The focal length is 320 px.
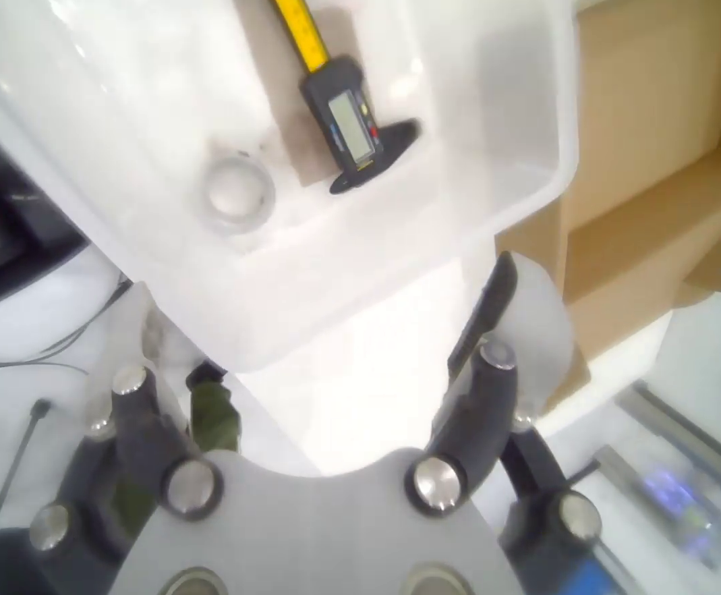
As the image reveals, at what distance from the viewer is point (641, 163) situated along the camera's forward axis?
0.328 meters

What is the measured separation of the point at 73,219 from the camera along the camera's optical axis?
16.9cm

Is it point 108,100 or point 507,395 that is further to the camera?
point 108,100

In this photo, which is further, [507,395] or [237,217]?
[237,217]

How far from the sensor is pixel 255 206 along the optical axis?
0.204m

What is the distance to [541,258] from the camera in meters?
0.269

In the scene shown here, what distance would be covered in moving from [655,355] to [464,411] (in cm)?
76.1

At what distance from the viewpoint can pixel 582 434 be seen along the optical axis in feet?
11.190

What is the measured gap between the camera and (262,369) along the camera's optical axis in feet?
0.951

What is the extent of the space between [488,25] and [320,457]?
17.54 inches

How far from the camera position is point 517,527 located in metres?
0.077

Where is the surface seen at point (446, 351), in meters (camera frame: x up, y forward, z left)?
(-0.060, 0.377, -0.092)

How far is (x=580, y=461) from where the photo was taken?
387.6 cm

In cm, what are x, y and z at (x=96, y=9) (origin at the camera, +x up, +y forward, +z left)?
(13.9, 12.3, 12.7)

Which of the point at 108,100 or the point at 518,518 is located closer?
the point at 518,518

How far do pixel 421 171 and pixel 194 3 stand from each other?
0.569 feet

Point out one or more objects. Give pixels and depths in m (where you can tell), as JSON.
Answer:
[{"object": "yellow-and-black digital caliper", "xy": [342, 117], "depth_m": 0.181}, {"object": "metal ring", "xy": [238, 191]}]

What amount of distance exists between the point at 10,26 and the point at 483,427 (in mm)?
248
